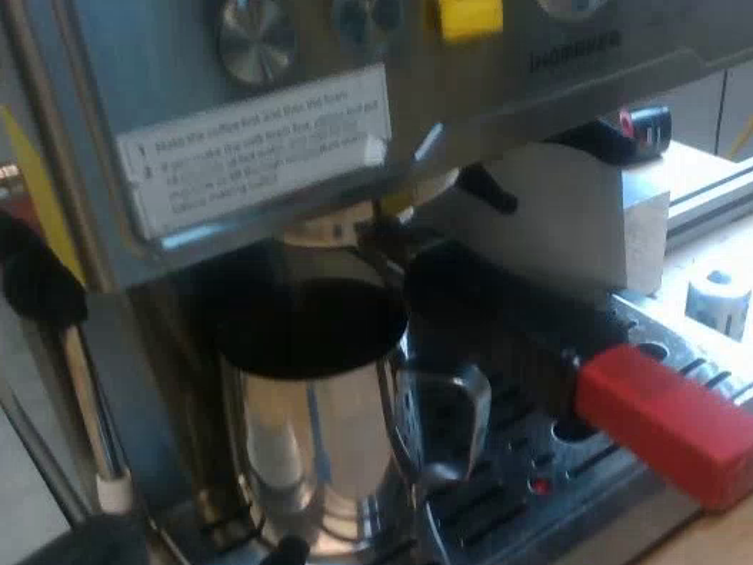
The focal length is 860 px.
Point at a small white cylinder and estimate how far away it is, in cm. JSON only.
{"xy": [719, 299], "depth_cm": 54.3}
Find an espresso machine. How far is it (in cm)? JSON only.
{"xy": [236, 149], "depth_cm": 20.0}
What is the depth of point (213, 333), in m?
0.345
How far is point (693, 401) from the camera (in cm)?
20.9
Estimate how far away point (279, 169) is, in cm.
20.9
